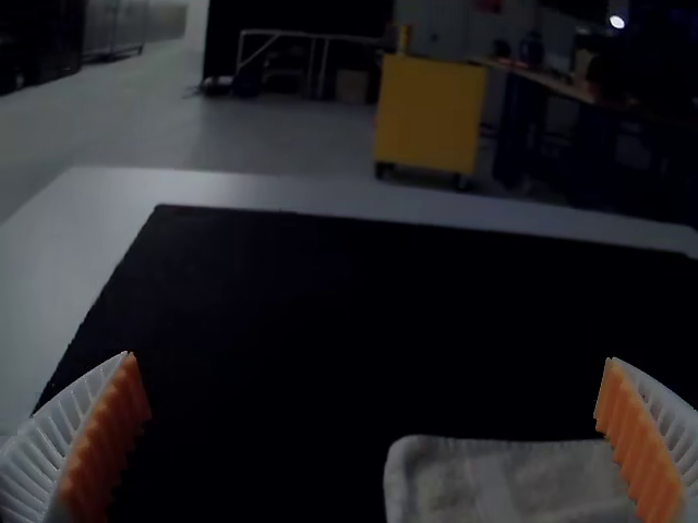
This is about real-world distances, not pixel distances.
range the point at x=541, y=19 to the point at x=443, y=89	3.72 metres
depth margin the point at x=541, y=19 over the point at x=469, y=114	2.69 metres
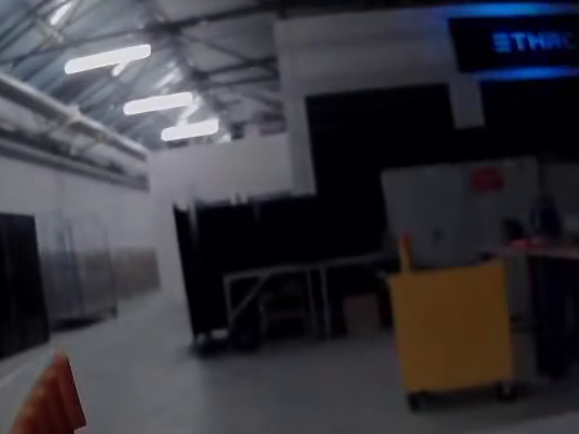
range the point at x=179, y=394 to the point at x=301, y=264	2.63 metres
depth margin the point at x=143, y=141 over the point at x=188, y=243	3.28 metres
